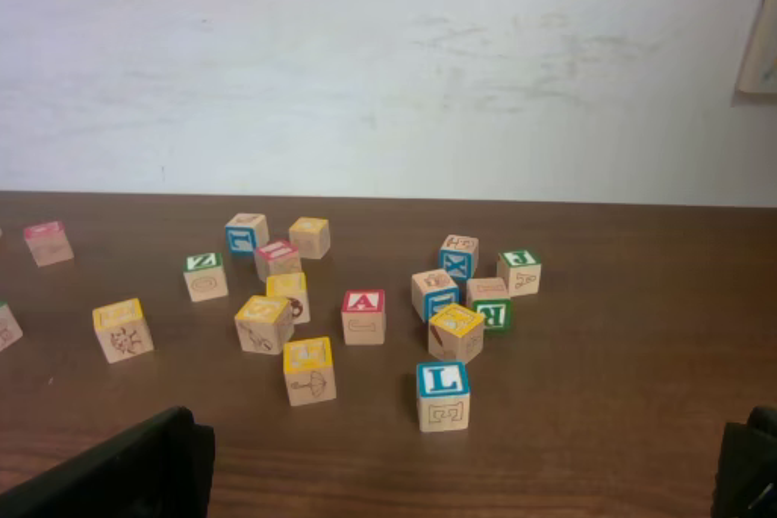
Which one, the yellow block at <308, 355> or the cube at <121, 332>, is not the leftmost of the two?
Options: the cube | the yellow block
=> the yellow block
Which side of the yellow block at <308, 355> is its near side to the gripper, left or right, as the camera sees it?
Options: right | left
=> right
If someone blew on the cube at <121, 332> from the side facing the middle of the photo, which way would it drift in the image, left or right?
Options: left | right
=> left
